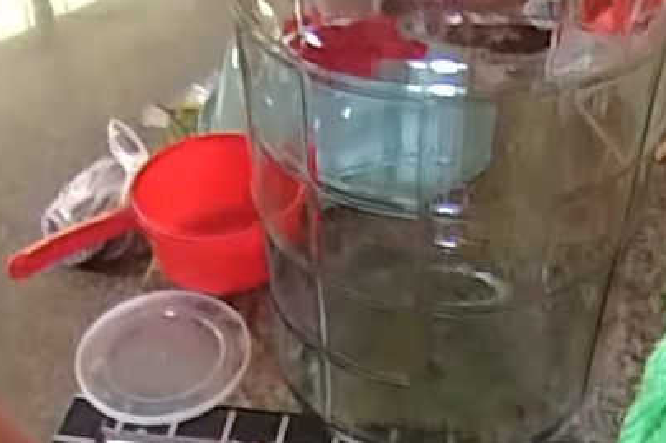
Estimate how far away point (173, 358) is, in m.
0.720
